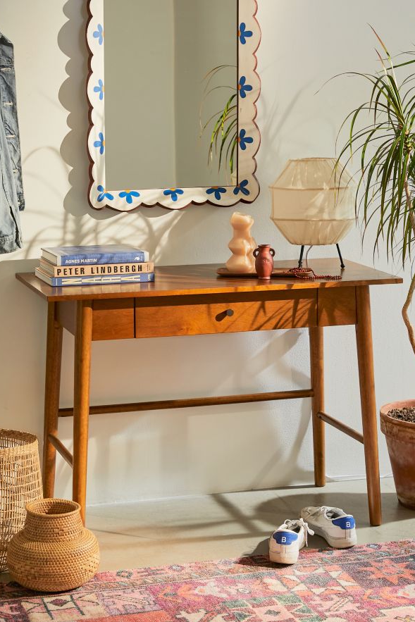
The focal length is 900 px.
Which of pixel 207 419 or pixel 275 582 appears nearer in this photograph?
pixel 275 582

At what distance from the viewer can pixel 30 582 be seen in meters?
2.58

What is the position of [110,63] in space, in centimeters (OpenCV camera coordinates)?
(-34, -88, 317)

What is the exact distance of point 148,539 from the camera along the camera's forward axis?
3043mm

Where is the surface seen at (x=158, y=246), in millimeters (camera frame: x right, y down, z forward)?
(-185, -240, 3360)

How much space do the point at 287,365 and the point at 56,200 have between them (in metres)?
1.11

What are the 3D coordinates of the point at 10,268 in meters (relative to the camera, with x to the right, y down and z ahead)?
(-0.70, -0.15, 3.19)

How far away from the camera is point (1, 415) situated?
10.6 feet

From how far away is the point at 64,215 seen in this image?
3224 millimetres

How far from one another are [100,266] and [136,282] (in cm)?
13

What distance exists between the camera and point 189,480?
3.49m

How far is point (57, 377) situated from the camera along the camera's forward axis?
10.4 ft

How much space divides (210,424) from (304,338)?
1.66 feet

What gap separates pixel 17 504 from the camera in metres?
2.79

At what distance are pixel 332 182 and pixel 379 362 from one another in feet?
2.92

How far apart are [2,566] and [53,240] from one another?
1.14 metres

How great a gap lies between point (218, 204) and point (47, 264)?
77 centimetres

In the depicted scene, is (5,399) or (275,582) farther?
(5,399)

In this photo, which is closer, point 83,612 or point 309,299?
point 83,612

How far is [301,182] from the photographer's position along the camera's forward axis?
316cm

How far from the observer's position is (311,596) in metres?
2.58
